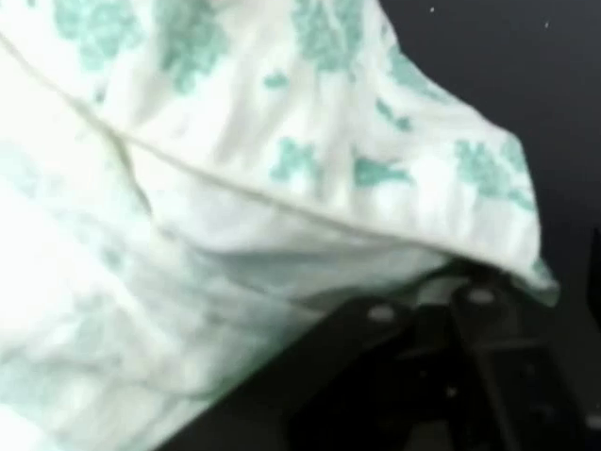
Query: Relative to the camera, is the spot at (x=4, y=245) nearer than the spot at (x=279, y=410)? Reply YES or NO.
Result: NO.
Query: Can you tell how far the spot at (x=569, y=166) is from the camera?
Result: About 26.9 centimeters.
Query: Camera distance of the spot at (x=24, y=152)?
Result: About 11.5 centimeters.
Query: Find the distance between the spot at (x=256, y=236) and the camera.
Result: About 11.5 centimeters.
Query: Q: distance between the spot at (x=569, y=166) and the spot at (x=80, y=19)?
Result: About 21.4 centimeters.
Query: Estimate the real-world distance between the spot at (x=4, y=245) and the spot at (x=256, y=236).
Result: About 3.9 centimeters.
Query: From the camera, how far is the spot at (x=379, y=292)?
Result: About 13.3 centimeters.
